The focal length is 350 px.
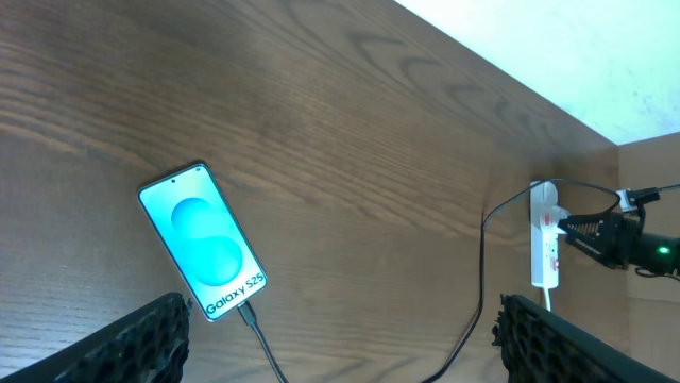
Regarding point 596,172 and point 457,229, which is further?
point 596,172

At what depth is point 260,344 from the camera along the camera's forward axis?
0.368 metres

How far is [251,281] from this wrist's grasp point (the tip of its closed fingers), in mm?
288

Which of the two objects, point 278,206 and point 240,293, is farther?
point 278,206

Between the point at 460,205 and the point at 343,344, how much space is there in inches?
11.55

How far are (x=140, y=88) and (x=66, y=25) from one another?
77 mm

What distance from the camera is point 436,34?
0.590m

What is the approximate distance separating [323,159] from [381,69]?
7.00 inches

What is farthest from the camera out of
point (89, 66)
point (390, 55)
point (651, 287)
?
point (651, 287)

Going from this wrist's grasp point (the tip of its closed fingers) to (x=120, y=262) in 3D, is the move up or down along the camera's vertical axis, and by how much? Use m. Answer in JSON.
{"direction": "down", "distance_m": 0.029}

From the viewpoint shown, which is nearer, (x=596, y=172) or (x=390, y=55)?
(x=390, y=55)

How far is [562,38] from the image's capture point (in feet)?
1.950

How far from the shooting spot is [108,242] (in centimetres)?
30.6

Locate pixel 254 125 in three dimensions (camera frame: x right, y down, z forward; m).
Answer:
(-0.101, -0.076, 0.393)

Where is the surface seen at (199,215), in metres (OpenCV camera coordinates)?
(-0.142, 0.023, 0.340)

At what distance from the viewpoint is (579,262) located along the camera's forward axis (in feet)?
2.514

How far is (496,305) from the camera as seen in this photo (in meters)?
0.590

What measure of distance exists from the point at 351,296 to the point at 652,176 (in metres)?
0.922

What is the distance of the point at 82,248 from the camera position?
0.967 feet

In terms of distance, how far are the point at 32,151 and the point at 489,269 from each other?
2.022 feet

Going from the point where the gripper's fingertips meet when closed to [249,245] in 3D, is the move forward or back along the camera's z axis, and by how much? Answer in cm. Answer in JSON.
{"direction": "forward", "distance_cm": 27.0}

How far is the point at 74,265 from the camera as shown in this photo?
0.291 metres

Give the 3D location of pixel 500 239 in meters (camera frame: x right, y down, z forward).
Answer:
(0.284, 0.086, 0.619)

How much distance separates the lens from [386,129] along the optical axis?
19.72 inches

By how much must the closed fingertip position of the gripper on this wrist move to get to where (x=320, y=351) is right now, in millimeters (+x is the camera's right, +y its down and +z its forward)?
(-26, 153, 309)

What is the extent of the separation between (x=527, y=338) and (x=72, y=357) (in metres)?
0.093

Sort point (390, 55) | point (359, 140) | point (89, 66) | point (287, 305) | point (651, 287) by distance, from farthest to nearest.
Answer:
point (651, 287) > point (390, 55) > point (359, 140) > point (287, 305) > point (89, 66)
